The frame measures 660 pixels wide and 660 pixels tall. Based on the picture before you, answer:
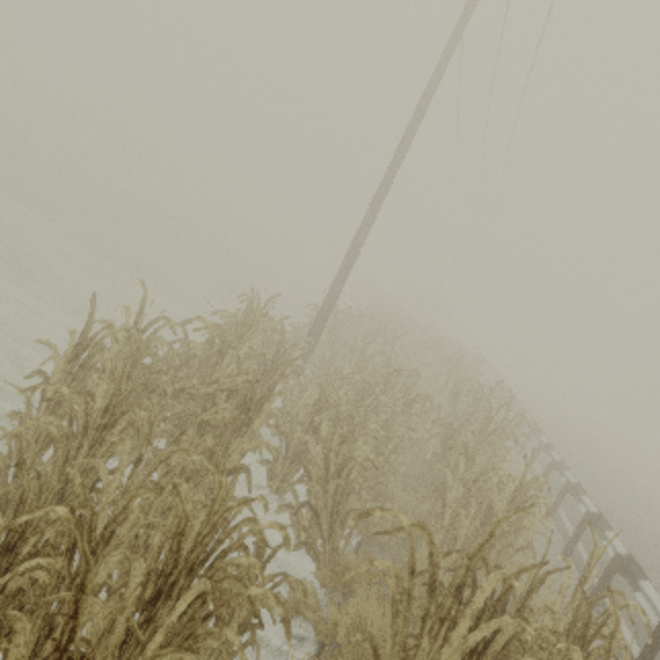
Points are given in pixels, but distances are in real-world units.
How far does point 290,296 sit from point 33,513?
2723 cm

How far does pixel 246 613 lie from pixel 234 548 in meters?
1.11

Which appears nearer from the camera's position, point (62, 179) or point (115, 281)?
point (115, 281)

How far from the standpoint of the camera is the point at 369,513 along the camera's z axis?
12.5 ft

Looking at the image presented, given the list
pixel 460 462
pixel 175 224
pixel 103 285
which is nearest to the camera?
pixel 460 462

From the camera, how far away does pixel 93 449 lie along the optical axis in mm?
4878

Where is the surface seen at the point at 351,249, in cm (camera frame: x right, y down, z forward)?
(54, -183, 1460)

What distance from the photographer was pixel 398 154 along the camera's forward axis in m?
14.3

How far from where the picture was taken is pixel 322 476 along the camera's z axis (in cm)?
733

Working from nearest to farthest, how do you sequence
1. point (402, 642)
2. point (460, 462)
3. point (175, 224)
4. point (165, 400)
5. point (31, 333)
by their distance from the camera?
point (402, 642) → point (165, 400) → point (460, 462) → point (31, 333) → point (175, 224)

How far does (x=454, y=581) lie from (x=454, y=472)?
4.49m

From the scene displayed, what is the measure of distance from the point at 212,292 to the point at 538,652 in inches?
663

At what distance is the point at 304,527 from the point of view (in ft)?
22.4

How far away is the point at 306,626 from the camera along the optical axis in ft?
19.7

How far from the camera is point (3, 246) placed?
13477 millimetres

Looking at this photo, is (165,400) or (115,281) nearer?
(165,400)

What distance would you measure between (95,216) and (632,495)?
20778mm

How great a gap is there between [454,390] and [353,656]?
8.15 meters

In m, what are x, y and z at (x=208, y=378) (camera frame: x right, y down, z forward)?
(-1.36, 0.54, 7.70)

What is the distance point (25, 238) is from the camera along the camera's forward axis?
1502cm

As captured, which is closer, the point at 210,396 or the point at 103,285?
the point at 210,396

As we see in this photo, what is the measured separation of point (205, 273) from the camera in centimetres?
2297
